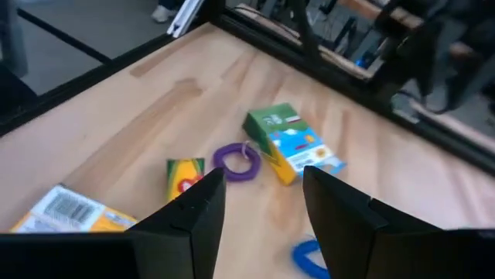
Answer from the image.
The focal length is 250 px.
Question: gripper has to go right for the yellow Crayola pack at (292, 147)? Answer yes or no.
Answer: yes

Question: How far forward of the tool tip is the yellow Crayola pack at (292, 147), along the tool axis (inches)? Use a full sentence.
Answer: The remaining forward travel before the fingers are even with the yellow Crayola pack at (292, 147) is 6.8 inches.

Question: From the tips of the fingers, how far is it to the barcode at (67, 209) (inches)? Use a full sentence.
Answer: The barcode at (67, 209) lies roughly 6.4 inches from the fingertips.

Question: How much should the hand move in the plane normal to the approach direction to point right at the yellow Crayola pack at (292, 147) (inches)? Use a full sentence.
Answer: To center the yellow Crayola pack at (292, 147) on the tool axis, the gripper moves 1.7 inches right and 2.2 inches down.

